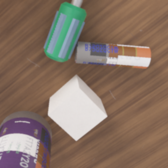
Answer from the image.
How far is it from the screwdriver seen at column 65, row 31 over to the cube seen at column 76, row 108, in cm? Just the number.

7.1

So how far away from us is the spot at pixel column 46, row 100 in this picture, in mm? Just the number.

246

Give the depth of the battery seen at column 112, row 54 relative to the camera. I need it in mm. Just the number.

214

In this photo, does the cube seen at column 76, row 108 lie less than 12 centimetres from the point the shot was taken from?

No.

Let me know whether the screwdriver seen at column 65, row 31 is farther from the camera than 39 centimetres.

No.

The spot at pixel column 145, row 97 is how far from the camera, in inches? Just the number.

10.1

